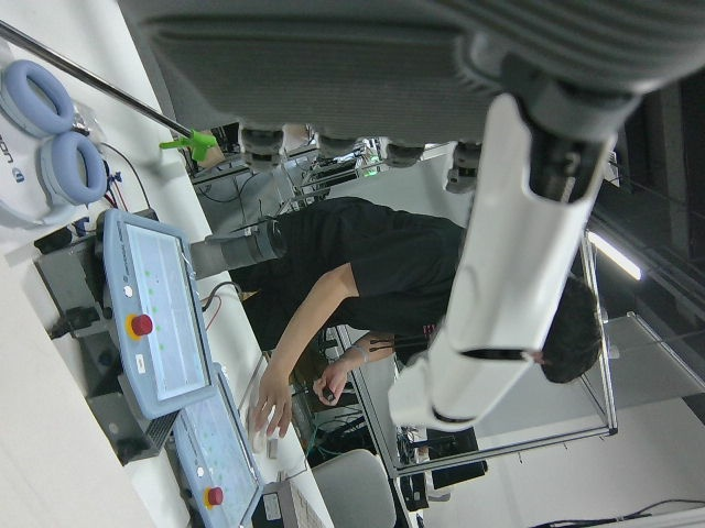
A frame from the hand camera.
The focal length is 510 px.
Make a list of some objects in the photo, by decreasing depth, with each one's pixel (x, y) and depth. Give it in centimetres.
1. gray chair: [354, 486]; 173.2 cm
2. green plastic clamp: [198, 143]; 106.3 cm
3. gray cylinder: [247, 246]; 95.2 cm
4. blue headphones: [72, 171]; 63.1 cm

